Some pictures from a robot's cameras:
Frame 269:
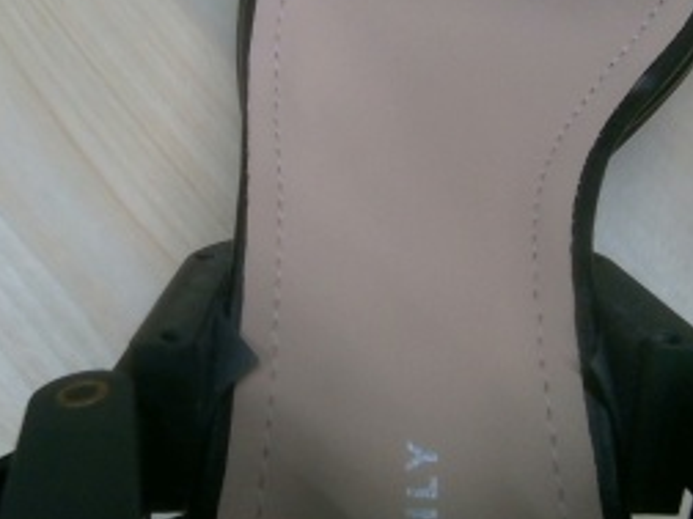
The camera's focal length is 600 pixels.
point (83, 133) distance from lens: 126 mm
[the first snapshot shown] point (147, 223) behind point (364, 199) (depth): 35 mm
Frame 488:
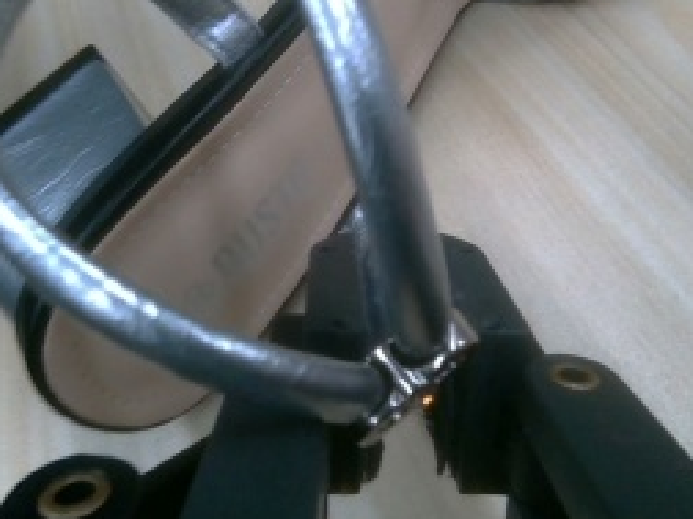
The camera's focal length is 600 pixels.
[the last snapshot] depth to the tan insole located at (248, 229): 96 mm
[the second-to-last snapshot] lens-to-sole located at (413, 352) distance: 85 mm
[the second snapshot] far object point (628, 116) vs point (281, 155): point (628, 116)
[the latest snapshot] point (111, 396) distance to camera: 88 mm
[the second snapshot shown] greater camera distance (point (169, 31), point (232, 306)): point (169, 31)
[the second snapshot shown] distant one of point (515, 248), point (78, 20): point (78, 20)
